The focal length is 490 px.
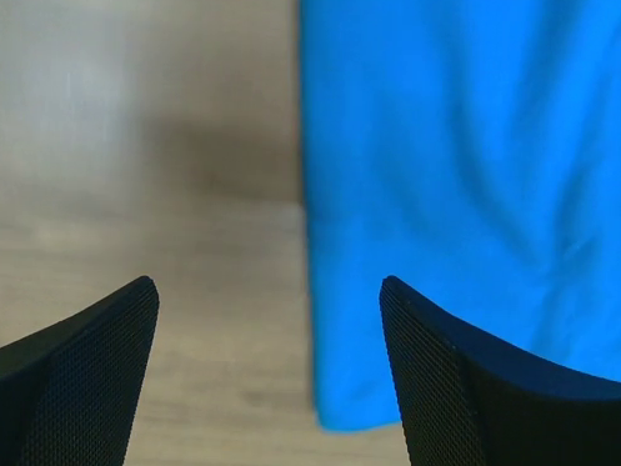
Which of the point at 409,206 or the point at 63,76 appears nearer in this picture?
the point at 63,76

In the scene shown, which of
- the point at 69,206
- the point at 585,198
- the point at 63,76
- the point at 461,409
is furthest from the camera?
the point at 585,198

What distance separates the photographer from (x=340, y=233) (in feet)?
0.604

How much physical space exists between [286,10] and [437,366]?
107mm

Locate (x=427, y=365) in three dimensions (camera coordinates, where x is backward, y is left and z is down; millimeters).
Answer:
(-104, -25, 28)

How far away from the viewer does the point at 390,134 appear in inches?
6.57

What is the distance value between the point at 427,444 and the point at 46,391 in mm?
76

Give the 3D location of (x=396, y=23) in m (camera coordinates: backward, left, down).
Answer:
(-0.149, -0.026, -0.064)

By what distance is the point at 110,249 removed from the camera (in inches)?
6.89

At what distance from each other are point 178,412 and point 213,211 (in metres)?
0.107

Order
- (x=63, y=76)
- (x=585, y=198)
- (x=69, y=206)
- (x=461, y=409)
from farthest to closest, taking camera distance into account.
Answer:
(x=585, y=198)
(x=69, y=206)
(x=63, y=76)
(x=461, y=409)

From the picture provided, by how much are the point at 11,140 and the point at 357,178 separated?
115 mm

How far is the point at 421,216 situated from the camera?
186 millimetres

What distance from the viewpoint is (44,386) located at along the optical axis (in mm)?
80

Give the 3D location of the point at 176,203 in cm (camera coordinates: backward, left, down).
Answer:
(-16.9, 4.7, -1.1)

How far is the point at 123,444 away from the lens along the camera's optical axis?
0.119m

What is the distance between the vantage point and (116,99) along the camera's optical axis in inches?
5.85

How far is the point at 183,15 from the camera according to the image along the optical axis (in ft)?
0.457

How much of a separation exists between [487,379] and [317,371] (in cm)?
14.9

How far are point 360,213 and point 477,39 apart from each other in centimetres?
6.9

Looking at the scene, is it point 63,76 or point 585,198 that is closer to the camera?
point 63,76

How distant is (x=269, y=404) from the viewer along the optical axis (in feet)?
0.745

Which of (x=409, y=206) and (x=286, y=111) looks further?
(x=409, y=206)
